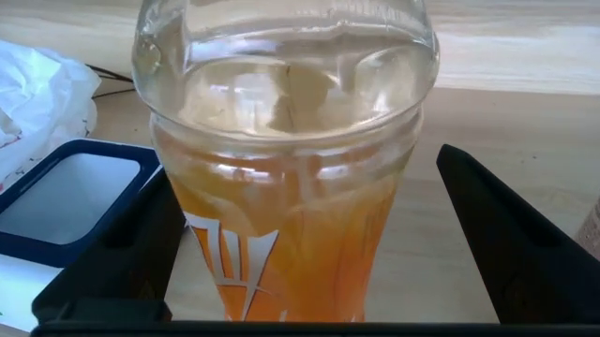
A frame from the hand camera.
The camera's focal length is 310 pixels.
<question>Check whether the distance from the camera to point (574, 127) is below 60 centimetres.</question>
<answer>yes</answer>
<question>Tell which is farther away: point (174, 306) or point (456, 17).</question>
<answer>point (456, 17)</answer>
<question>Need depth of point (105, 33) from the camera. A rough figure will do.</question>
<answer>50 centimetres</answer>
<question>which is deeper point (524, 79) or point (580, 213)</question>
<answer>point (524, 79)</answer>
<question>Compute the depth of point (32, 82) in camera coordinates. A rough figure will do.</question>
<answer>38 centimetres</answer>
